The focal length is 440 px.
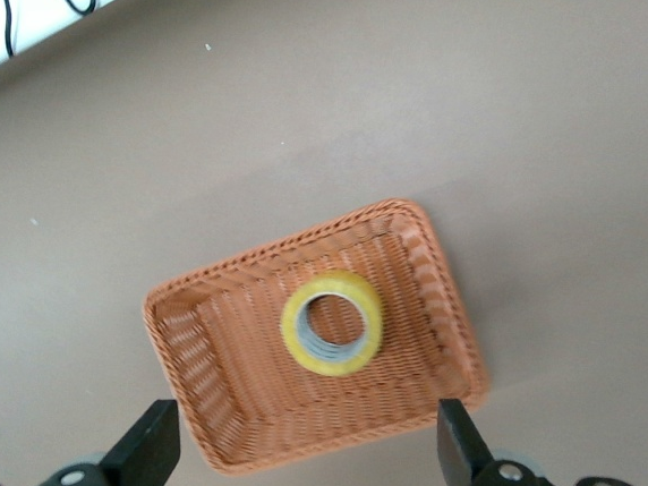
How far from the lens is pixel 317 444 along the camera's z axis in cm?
50.1

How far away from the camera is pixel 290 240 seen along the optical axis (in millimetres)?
472

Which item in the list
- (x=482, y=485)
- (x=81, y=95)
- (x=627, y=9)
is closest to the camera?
(x=482, y=485)

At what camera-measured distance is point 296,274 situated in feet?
1.748

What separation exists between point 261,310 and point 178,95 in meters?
0.282

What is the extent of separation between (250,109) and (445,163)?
237 mm

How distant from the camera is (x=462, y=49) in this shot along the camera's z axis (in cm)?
47.4

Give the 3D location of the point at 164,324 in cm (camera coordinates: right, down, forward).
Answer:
(-18.7, 9.6, 52.3)

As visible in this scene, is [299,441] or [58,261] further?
[58,261]

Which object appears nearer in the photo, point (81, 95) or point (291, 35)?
point (291, 35)

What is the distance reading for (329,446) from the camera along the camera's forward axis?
0.495 meters

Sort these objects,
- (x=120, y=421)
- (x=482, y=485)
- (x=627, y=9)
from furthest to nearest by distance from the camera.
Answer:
(x=120, y=421) > (x=627, y=9) > (x=482, y=485)

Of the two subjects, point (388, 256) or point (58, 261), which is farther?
point (58, 261)

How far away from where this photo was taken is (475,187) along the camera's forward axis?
489mm

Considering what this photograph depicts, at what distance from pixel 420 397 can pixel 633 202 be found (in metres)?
0.316

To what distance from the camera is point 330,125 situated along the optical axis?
510 mm

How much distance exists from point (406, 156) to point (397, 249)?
0.107 m

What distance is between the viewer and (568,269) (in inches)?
18.97

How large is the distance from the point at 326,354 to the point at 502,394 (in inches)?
8.46

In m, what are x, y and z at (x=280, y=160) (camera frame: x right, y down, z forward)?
(-0.051, -0.098, 0.525)

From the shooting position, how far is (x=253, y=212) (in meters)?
0.540

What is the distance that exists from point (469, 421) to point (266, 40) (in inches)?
19.30

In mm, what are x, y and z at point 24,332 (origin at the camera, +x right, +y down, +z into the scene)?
(-417, 125, 620)
